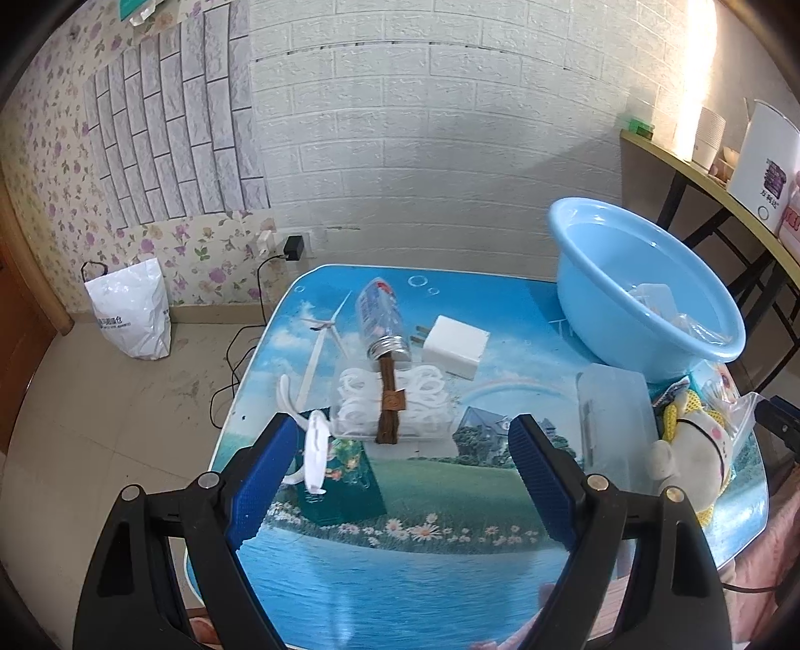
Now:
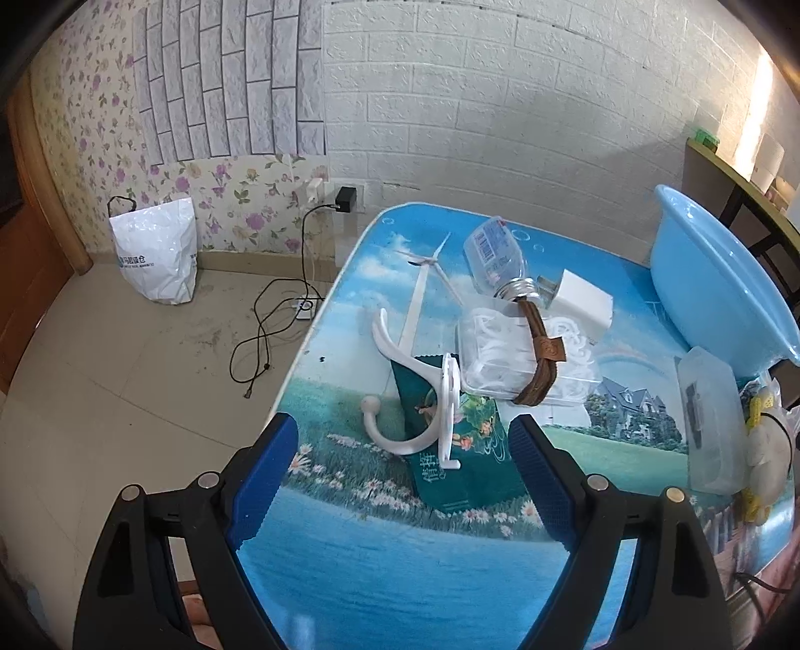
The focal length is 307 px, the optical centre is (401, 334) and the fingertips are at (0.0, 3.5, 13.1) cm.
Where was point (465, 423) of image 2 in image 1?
[335, 460]
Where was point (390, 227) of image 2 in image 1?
[301, 295]
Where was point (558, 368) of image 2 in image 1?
[400, 416]
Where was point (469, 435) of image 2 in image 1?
[338, 469]
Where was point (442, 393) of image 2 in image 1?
[306, 442]
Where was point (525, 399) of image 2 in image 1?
[381, 440]
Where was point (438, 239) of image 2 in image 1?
[339, 301]
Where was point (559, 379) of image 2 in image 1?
[408, 423]
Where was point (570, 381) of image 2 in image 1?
[424, 422]
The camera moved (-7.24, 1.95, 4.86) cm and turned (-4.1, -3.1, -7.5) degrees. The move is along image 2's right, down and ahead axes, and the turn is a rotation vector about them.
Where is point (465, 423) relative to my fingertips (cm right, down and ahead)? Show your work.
Same point in image 1: (335, 460)
Lens distortion: too large to triangulate
Depth: about 14.2 cm
Right of the camera: about 3.1 cm
Down from the camera: about 4.3 cm
Offset = (right, down, depth) - fingertips = (3.1, 4.3, 14.2) - (0.0, 3.5, 13.1) = (3.1, 0.8, 1.1) cm
Between the fingers? maybe
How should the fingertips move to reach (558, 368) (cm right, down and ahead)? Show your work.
Same point in image 1: (400, 416)
Lens distortion: too large to triangulate
Depth: about 14.3 cm
Right of the camera: about 8.1 cm
Down from the camera: about 1.8 cm
Offset = (right, down, depth) - fingertips = (8.1, 1.8, 14.3) - (0.0, 3.5, 13.1) = (8.1, -1.7, 1.2) cm
Between the fingers? no
